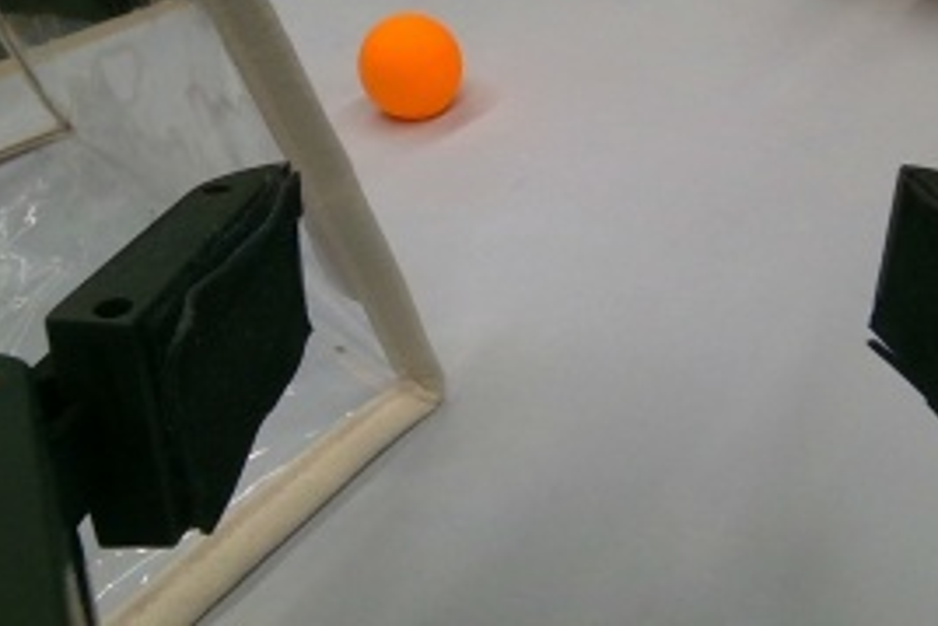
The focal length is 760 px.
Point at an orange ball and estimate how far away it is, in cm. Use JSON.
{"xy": [407, 54], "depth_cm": 28.1}
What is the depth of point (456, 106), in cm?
30.5
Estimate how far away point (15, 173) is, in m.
0.30
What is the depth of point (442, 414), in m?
0.18
